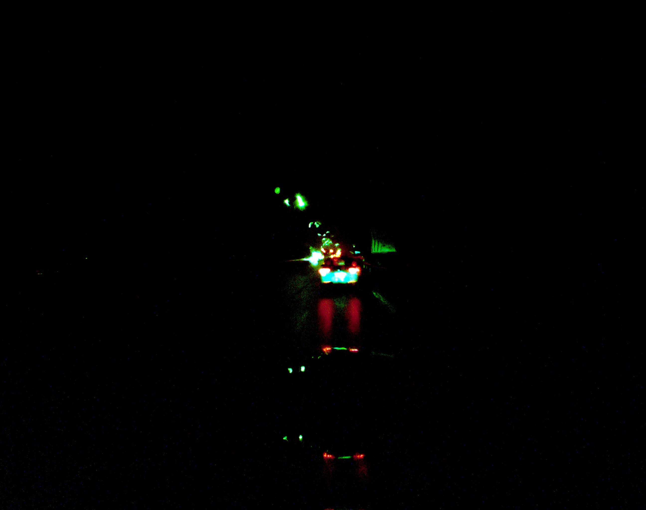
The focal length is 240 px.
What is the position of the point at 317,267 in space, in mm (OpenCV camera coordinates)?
(-400, 579, 10083)

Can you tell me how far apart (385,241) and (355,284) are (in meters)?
12.3

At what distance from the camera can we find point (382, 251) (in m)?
21.3

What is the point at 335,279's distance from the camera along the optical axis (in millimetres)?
9861

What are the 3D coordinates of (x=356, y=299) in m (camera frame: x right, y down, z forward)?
(0.98, 1.55, 8.25)

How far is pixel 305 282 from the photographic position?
13635 millimetres

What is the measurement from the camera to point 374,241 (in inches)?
840

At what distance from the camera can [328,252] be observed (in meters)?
61.9

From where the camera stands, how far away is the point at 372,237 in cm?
2136

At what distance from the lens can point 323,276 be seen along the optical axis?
996cm

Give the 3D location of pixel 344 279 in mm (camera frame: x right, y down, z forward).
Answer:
(690, 1047, 9861)

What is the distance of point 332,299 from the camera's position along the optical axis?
9803 mm

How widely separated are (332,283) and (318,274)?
696 millimetres

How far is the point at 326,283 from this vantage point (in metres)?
9.87
